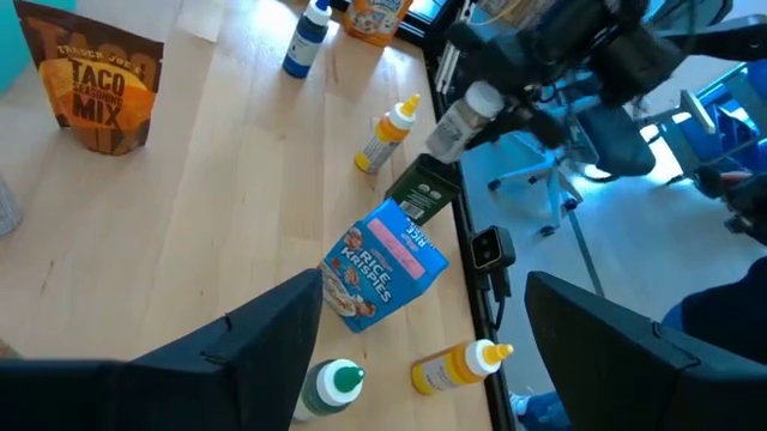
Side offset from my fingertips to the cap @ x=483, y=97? Estimate: 95 mm to the right.
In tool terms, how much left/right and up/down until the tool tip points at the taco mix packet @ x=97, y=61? 218 mm to the left and 68 mm up, roughly.
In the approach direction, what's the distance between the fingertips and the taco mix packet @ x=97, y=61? 199 mm forward.
